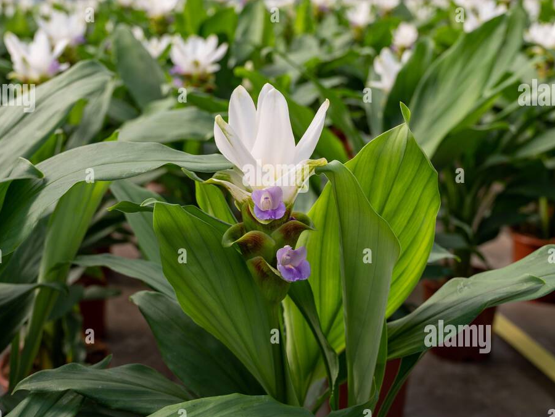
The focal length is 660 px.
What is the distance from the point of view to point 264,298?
73 cm

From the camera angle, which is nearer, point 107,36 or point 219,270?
point 219,270

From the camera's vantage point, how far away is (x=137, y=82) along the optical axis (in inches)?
67.5

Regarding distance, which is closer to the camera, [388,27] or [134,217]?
[134,217]

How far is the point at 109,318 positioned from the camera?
240 cm

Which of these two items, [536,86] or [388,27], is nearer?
[536,86]

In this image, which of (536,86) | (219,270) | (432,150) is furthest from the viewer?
(536,86)

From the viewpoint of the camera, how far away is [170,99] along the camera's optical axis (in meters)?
1.51

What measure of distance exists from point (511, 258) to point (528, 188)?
1.08 meters

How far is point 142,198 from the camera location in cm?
97

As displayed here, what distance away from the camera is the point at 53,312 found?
4.16 ft

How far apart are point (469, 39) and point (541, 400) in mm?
1044

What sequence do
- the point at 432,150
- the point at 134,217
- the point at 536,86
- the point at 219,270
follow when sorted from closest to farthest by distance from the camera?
the point at 219,270 < the point at 134,217 < the point at 432,150 < the point at 536,86

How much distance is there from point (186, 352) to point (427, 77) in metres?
0.90

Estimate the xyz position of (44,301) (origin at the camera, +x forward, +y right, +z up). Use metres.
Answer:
(1.03, -0.37, -0.14)

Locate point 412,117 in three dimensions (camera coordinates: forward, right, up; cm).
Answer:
(143, 29, 20)

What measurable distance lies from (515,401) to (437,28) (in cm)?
190

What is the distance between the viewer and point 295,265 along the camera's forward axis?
0.64m

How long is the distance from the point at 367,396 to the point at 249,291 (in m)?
0.20

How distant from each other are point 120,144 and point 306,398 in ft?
1.68

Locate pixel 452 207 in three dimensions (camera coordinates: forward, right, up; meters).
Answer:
(2.00, 0.53, 0.00)

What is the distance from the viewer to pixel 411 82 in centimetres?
163

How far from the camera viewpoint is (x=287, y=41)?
317 centimetres
